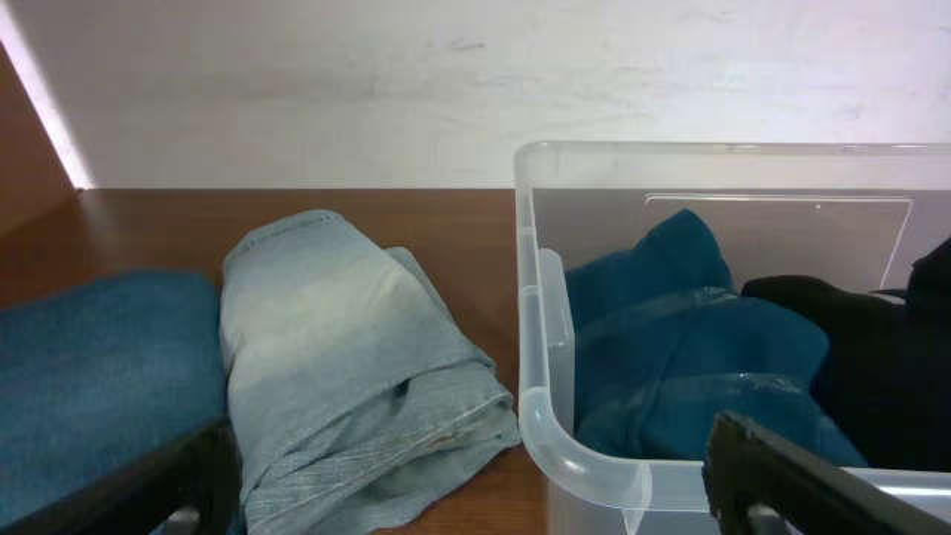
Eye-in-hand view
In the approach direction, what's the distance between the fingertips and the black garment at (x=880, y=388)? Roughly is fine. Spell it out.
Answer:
one hundred seventeen millimetres
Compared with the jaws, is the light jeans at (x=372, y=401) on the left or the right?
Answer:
left
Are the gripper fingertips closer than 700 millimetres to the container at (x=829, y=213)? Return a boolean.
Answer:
true
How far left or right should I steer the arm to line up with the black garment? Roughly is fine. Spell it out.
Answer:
two hundred two millimetres right
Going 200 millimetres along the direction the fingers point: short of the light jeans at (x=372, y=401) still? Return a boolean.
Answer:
false
